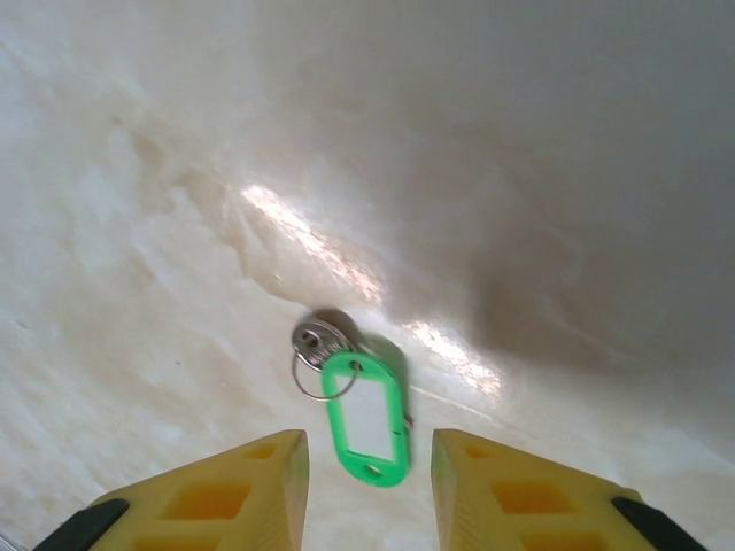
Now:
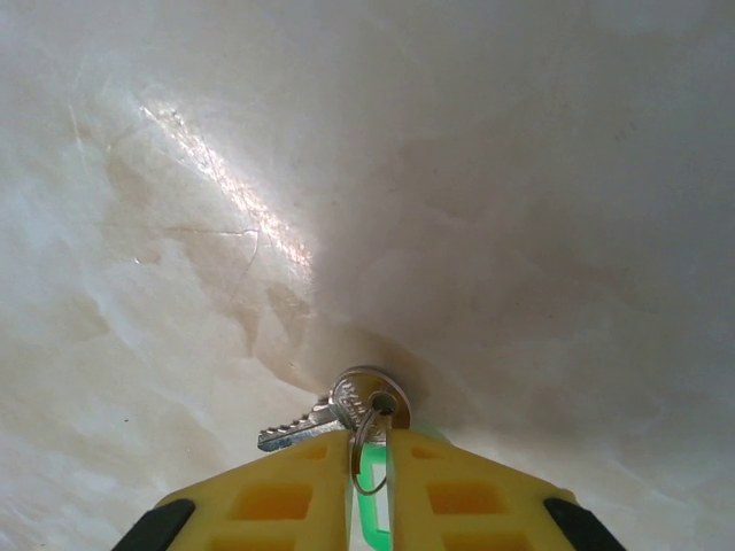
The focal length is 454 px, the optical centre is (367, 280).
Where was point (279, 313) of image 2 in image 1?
[257, 232]
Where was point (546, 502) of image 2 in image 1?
on the gripper
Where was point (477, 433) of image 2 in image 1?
[432, 316]
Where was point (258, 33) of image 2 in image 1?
[199, 19]
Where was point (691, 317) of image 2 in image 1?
[563, 150]
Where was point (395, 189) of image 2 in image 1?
[306, 103]
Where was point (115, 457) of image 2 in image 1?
[175, 402]
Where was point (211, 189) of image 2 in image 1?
[195, 140]
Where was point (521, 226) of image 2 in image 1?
[399, 106]
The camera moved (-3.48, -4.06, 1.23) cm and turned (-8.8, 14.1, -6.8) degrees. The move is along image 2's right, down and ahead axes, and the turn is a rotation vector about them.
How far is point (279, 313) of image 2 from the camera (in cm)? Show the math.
Match in image 1: (257, 232)
Lens distortion: small
Without the rotation = (257, 232) rotated by (8.8, -14.1, 6.8) degrees = (135, 129)
Parallax in y = 129 - 313 = -184 px
Pixels from centre = 129 - 280 = -151 px
Depth = (focal length × move down - pixels from centre × move ahead) / parallax = (454 × (-4.06) - (-151) × 1.23) / (-184) = (-1843.24 - (-185.73)) / (-184) = -1657.51 / (-184) = 9.0 cm
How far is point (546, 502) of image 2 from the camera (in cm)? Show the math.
Match in image 1: it moves with the camera, so can't triangulate
Depth ≈ 6.3 cm
